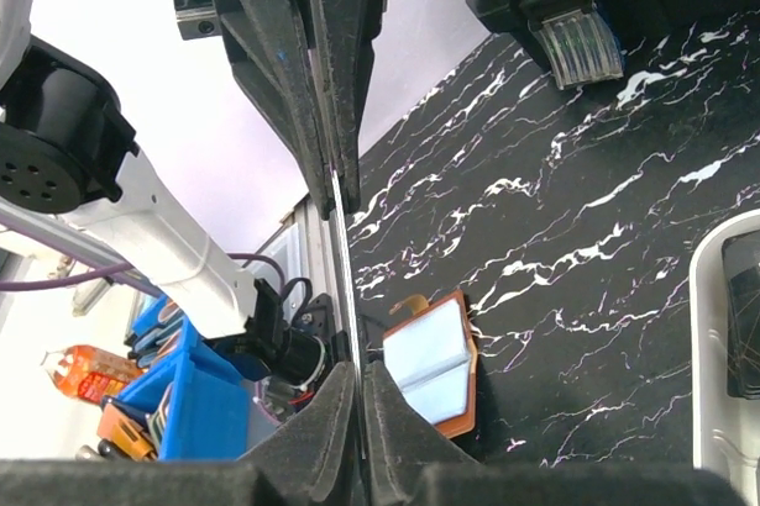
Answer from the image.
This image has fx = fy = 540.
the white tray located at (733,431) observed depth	287 mm
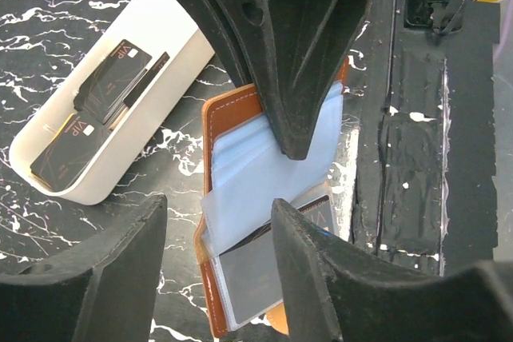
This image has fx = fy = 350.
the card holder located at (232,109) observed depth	145 mm
